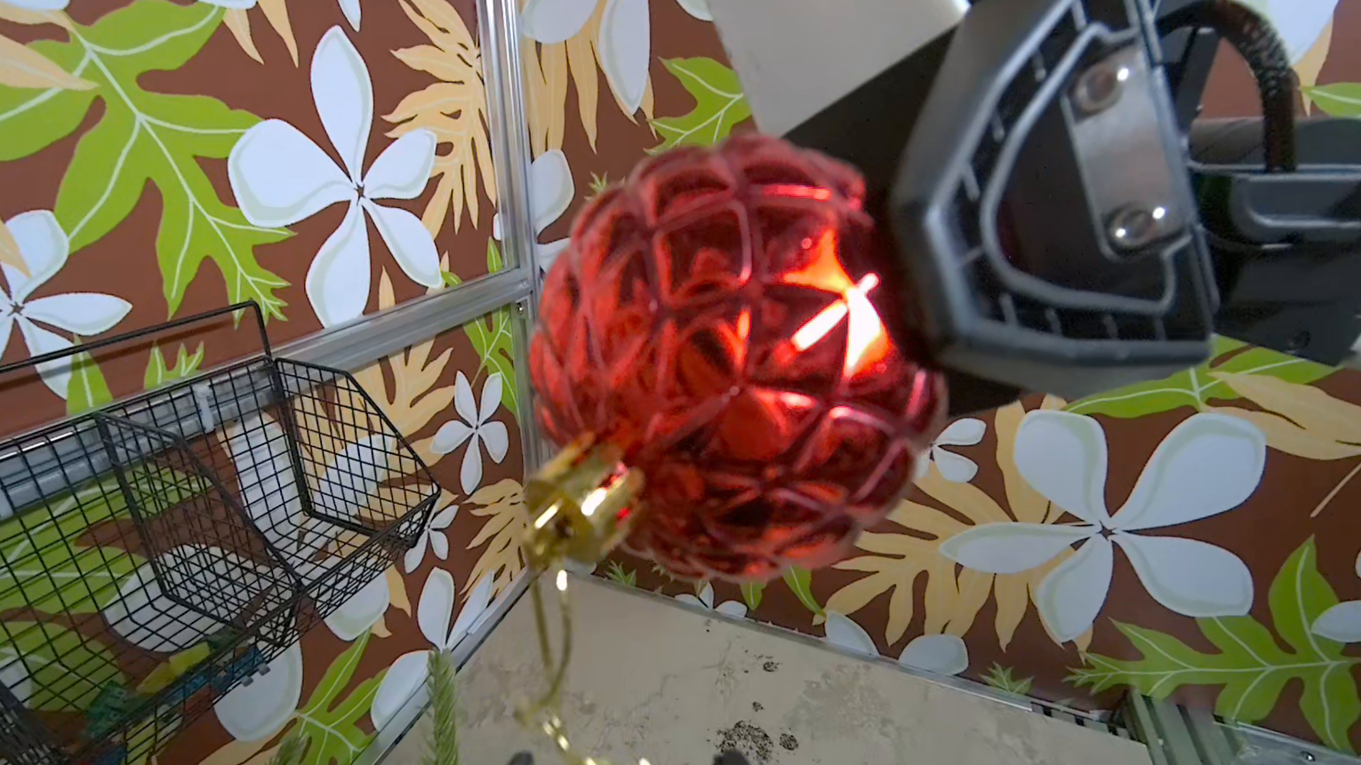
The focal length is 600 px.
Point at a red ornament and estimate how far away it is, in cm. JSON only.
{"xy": [726, 356], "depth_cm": 6.1}
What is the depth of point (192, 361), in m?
0.420
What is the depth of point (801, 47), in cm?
13.0
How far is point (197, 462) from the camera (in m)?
0.425
